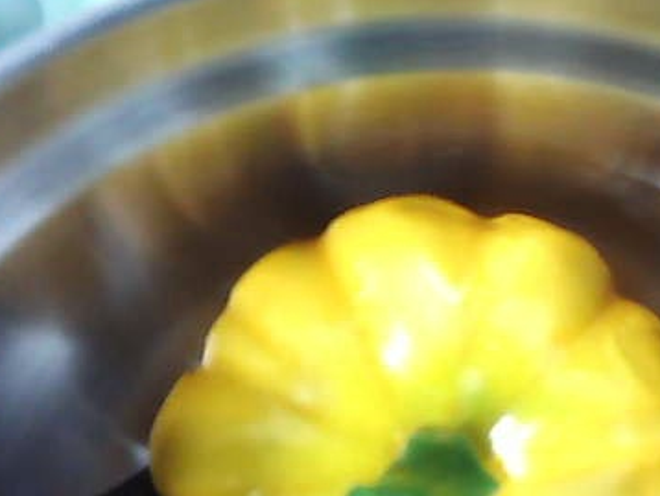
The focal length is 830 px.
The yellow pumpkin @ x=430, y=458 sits 2.8 centimeters from the gripper's fingertips.
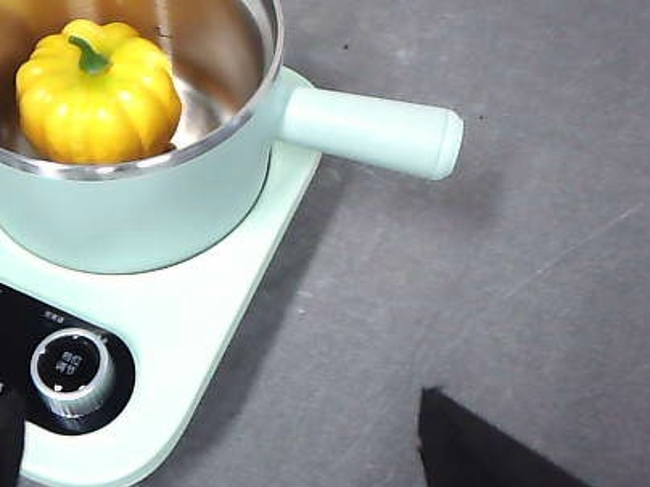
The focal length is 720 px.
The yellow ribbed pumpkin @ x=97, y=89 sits 25.3 centimeters from the gripper's fingertips.
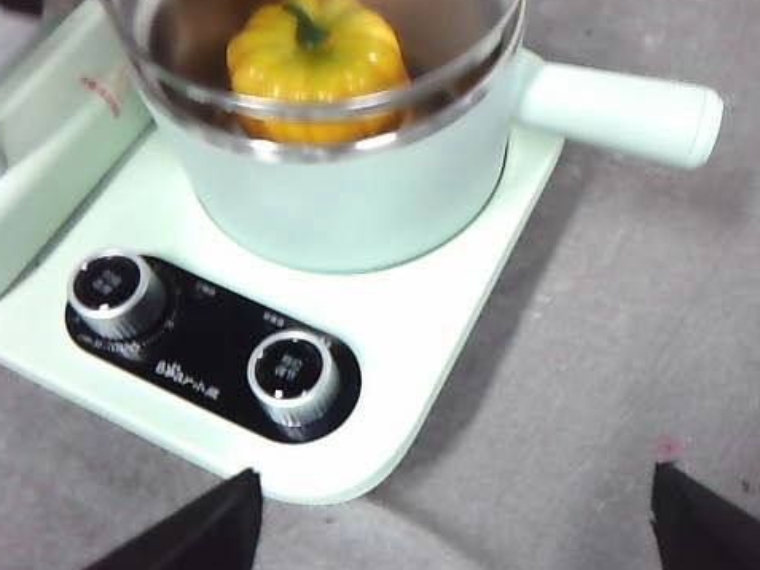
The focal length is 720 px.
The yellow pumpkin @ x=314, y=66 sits 24.1 centimeters from the gripper's fingertips.
